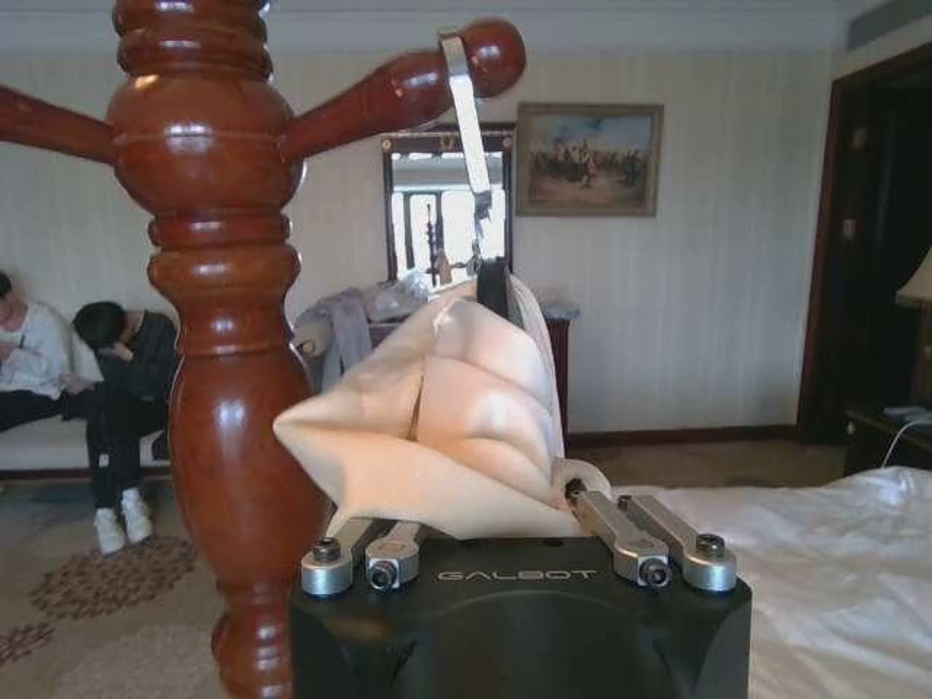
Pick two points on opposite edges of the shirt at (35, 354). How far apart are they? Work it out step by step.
Physical size ≈ 48.8 cm
Edges: (35, 303), (35, 392)
Apparent size = 392 - 303 = 89 px
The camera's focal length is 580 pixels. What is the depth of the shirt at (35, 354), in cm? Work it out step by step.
Distance from the camera = focal length × physical size / apparent size = 580 × 48.8 / 89 = 318.0 cm
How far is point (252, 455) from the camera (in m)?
0.286
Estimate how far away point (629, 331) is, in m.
3.487
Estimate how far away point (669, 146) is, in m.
3.270
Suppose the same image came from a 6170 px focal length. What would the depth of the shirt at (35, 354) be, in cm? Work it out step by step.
Distance from the camera = focal length × physical size / apparent size = 6170 × 48.8 / 89 = 3383.1 cm
